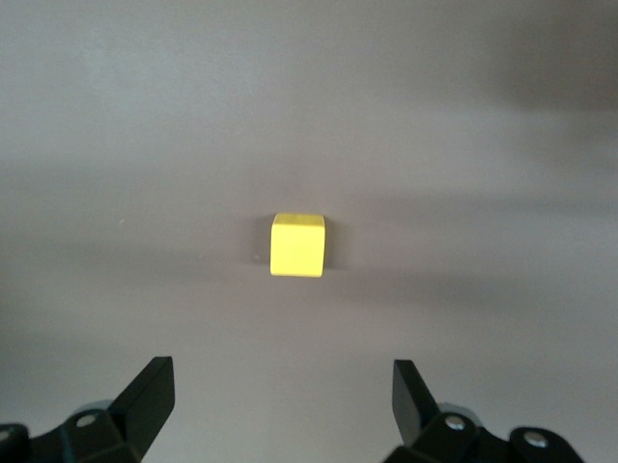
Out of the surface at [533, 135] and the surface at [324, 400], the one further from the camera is the surface at [324, 400].
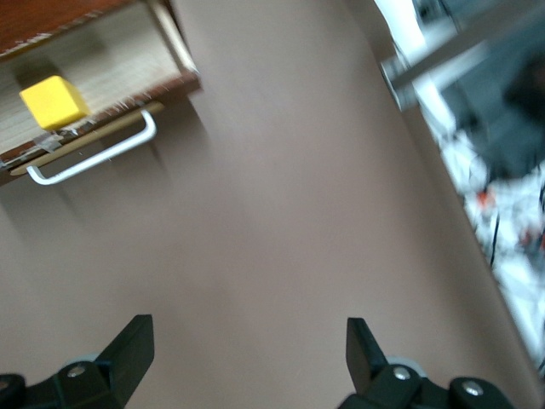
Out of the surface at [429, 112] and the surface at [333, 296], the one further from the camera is the surface at [333, 296].
